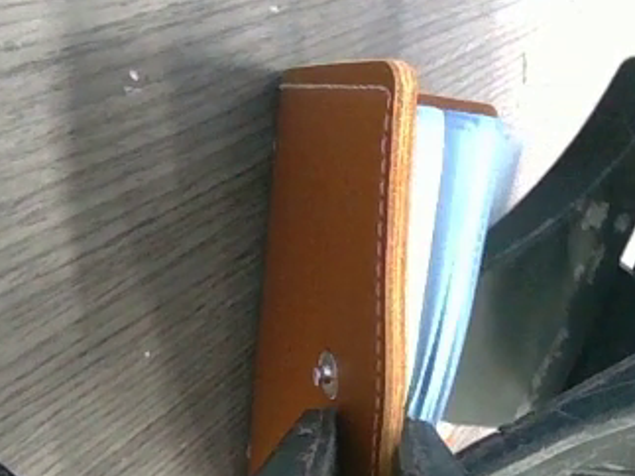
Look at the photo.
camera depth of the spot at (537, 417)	6.1 in
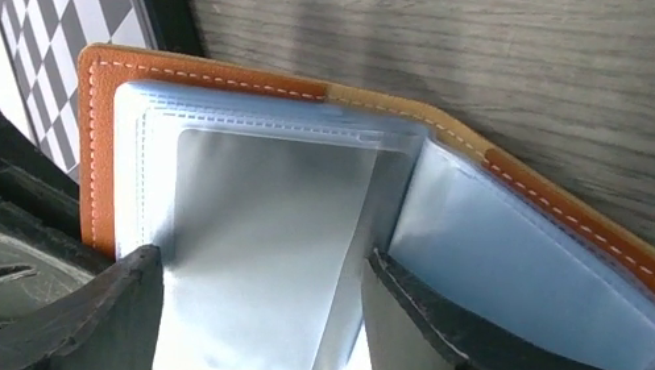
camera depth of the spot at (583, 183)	4.5 in
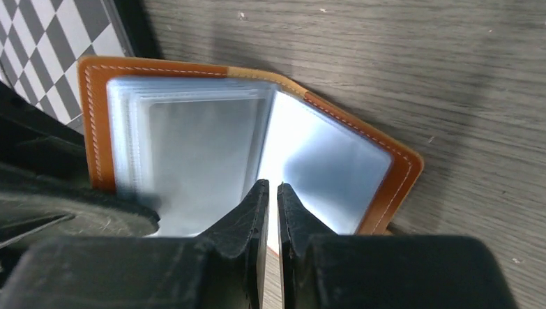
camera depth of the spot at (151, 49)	7.6 in
